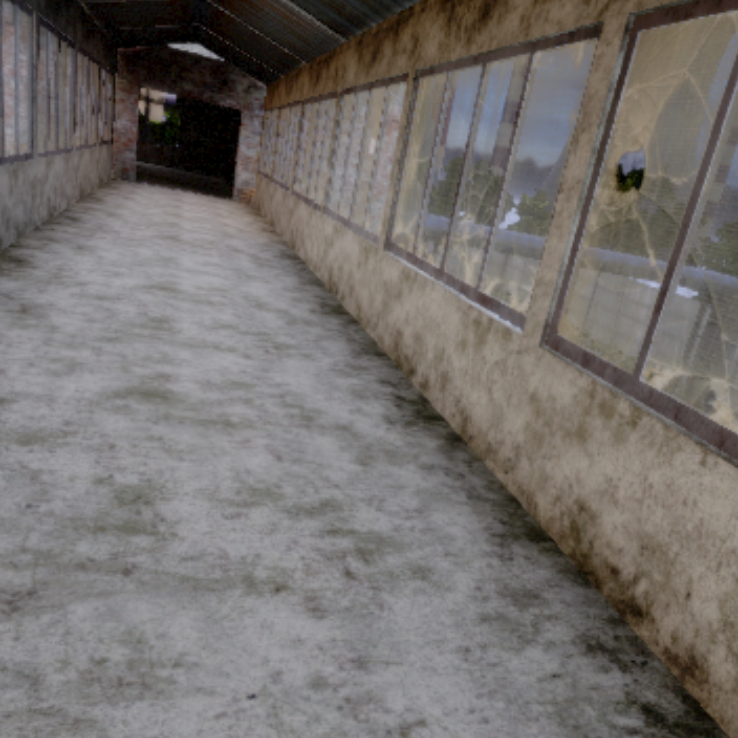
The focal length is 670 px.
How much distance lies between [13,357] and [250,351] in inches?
63.9

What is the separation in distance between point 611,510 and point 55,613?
2.11m

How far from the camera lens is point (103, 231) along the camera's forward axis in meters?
9.52

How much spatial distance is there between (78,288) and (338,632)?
16.2 ft

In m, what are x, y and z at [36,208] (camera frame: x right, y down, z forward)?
(-4.00, -1.89, 8.77)

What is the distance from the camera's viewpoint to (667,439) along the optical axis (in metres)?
2.47

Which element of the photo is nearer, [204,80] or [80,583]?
[80,583]

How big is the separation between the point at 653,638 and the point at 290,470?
6.06ft

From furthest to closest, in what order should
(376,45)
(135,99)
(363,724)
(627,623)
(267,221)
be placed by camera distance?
(135,99) → (267,221) → (376,45) → (627,623) → (363,724)

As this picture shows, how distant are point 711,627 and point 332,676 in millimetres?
1296

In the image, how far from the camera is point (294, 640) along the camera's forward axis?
2.16 metres

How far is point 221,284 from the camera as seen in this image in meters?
7.62

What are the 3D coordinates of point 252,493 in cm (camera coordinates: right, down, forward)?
(-52, 59, 309)

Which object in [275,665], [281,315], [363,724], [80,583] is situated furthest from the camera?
[281,315]

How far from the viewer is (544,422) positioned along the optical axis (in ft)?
11.0

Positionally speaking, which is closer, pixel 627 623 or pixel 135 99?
pixel 627 623

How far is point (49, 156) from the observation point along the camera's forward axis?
940 cm

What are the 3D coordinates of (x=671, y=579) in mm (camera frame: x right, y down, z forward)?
(1131, 788, 2348)

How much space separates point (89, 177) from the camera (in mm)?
13450

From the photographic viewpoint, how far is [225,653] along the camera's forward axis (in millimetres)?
2053

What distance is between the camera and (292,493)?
315 cm

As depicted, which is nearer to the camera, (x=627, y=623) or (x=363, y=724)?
(x=363, y=724)

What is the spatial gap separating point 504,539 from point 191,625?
151cm
